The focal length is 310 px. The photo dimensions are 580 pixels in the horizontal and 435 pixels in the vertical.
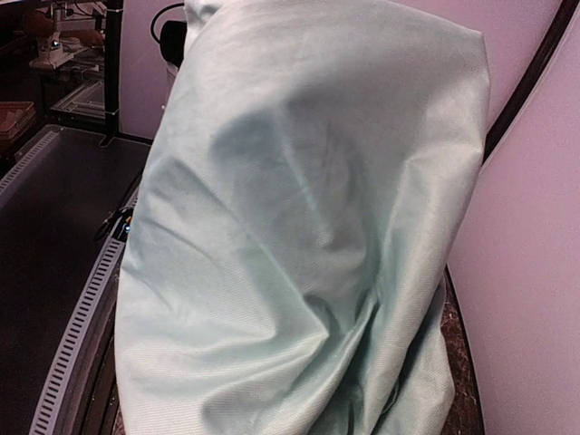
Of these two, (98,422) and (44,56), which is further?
(44,56)

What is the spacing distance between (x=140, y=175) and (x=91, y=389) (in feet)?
1.65

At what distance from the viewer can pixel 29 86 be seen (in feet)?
3.96

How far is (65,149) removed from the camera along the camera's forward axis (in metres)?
0.68

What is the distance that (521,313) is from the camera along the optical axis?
0.52 m

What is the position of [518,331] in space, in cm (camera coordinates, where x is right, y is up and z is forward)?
(51.4, -24.5, 50.8)

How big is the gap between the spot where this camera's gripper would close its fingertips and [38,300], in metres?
0.55

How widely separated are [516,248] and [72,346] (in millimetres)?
916

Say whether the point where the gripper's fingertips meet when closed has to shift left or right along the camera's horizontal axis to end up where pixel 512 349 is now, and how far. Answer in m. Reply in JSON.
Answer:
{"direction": "right", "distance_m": 0.504}

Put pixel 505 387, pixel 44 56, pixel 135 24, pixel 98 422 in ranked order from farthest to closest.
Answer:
pixel 44 56 > pixel 135 24 > pixel 505 387 > pixel 98 422

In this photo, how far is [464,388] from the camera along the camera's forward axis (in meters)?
0.53

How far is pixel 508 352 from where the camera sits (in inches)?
20.27

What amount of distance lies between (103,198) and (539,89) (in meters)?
1.10

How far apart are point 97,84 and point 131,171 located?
53.4 cm

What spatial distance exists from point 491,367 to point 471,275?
0.843 ft

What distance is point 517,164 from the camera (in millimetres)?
622

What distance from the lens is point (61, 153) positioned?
0.67 metres

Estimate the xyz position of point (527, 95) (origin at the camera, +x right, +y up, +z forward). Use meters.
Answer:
(0.644, 0.321, 0.592)

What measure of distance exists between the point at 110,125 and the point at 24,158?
0.857 ft

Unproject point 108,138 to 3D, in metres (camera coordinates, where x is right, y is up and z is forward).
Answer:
(-0.484, 0.223, 0.756)

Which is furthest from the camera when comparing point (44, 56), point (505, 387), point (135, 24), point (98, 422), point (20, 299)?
point (44, 56)

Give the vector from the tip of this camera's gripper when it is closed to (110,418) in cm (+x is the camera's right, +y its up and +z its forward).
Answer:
(-25.4, -24.4, 25.2)

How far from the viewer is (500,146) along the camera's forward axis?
692mm

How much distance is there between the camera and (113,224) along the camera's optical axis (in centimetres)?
58.2

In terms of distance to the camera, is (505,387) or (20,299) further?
(505,387)

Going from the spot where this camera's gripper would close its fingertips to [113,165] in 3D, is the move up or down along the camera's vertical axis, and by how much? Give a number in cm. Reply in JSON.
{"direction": "up", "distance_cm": 18.5}
